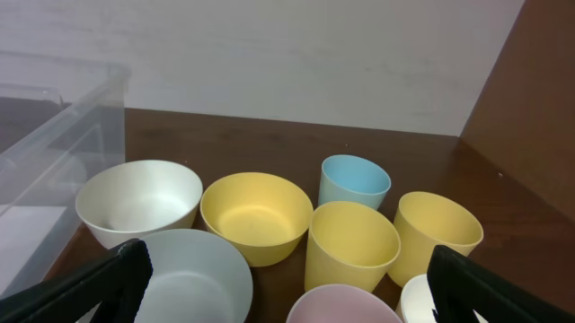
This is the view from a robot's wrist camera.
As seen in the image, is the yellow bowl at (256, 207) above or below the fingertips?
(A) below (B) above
B
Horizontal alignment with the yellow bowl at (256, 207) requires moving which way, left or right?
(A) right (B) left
B
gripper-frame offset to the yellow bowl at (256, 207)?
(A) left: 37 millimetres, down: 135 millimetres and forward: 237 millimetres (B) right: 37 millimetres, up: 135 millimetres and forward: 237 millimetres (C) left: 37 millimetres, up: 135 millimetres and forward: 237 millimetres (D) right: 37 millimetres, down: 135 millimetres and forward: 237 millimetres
A
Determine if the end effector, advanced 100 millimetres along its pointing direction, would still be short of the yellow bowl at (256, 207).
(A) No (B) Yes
B
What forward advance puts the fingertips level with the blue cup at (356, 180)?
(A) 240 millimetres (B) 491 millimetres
A
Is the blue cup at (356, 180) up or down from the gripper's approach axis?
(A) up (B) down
B
